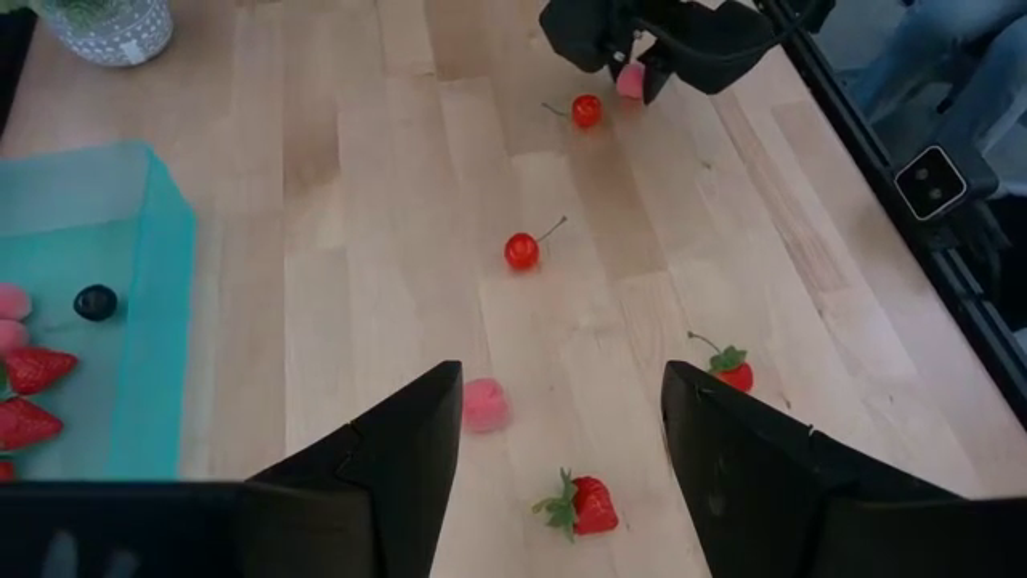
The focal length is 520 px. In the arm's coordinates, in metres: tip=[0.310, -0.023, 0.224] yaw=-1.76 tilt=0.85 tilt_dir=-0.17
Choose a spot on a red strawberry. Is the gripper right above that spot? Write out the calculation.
Red strawberry: pixel (37, 366)
Where the gripper would land: (545, 512)
Error right in the picture ≈ -0.328 m
Error up in the picture ≈ 0.086 m
Picture right, in the arm's axes = (cos(yaw), sin(yaw)) = (cos(-1.76), sin(-1.76)) = (-0.188, -0.982)
Picture up, in the arm's axes = (-sin(yaw), cos(yaw)) = (0.982, -0.188)
Move = error right * picture right + error up * picture up = -0.328 * (-0.188, -0.982) + 0.086 * (0.982, -0.188) = (0.146, 0.306) m
New position = tip + move = (0.310, -0.023) + (0.146, 0.306) = (0.456, 0.283) m
Distance to move = sqrt(0.146^2 + 0.306^2) = 0.339 m
Lined up (within 0.02 m)? 0.339 >= 0.02, so no
